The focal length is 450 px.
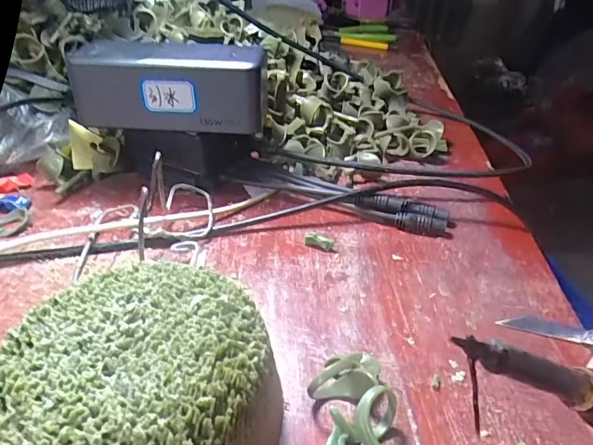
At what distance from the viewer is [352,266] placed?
0.281 meters

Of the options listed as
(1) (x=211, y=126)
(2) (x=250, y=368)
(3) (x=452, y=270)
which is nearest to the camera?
(2) (x=250, y=368)

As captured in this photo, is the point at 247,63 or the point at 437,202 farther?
the point at 437,202

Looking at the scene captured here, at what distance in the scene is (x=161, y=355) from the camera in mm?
164

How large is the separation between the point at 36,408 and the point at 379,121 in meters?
0.348

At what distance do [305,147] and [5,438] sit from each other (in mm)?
282

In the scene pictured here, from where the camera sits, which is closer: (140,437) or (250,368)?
(140,437)

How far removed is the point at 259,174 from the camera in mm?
362

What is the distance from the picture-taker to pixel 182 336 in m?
0.172

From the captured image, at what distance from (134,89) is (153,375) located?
212mm

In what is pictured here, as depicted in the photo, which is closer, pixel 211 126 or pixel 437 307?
pixel 437 307

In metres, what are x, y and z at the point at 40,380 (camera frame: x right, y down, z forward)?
(-0.089, 0.055, 0.158)

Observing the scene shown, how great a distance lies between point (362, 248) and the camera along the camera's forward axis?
297 mm

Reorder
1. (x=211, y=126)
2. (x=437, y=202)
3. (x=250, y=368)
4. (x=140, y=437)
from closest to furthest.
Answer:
1. (x=140, y=437)
2. (x=250, y=368)
3. (x=211, y=126)
4. (x=437, y=202)

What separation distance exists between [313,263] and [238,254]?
0.158ft

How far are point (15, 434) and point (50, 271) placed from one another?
0.471 ft

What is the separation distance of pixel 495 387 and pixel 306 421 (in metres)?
0.090

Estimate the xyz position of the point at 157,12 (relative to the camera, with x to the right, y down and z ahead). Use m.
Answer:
(-0.144, -0.218, 0.471)

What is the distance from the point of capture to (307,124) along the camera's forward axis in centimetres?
40.8

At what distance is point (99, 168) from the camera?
1.163ft

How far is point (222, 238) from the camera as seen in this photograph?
301 millimetres

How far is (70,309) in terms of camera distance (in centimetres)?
18.2

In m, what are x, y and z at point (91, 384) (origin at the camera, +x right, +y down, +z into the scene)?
(-0.070, 0.055, 0.155)
